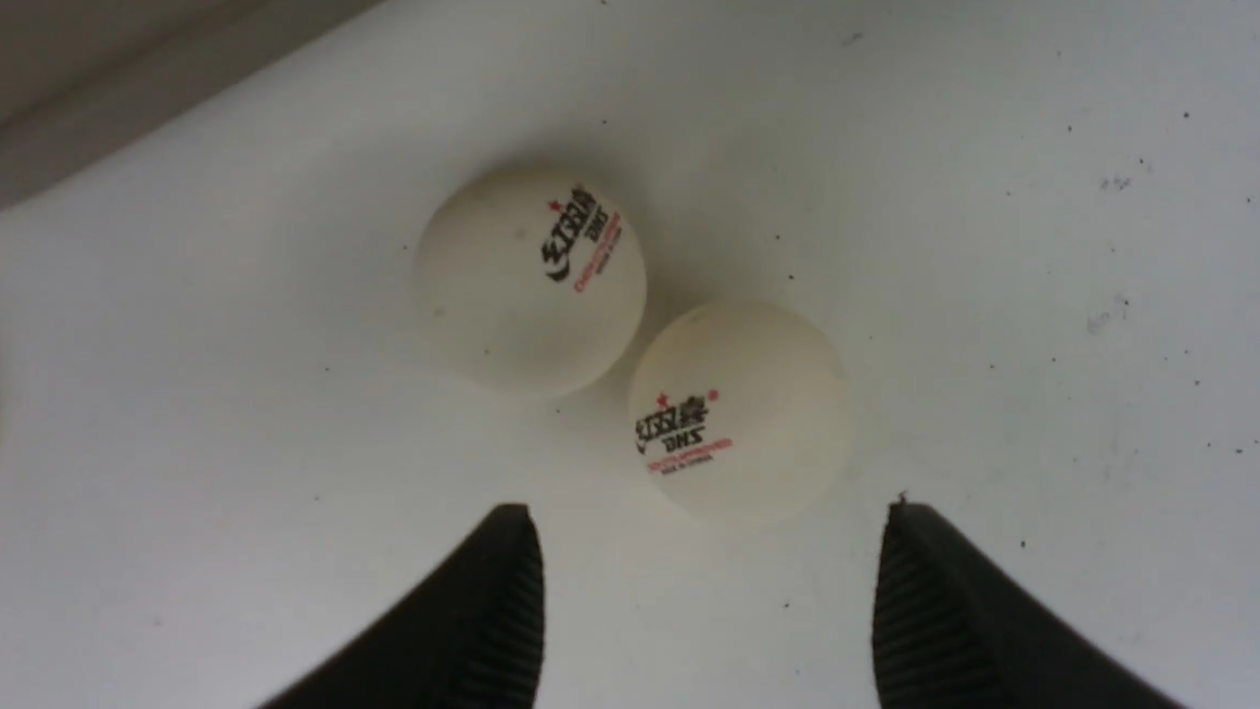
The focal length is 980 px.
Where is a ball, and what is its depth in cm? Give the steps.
Position in the image: (529, 292)
Edge pixels: (414, 283), (646, 283)
Size in the image = 646 - 414 = 232 px
Actual size: about 3.7 cm
Distance = focal length * actual size / size in the image = 980 * 3.7 / 232 = 15.6 cm
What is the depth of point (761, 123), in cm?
20.6
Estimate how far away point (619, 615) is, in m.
0.19
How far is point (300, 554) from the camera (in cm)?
17.9
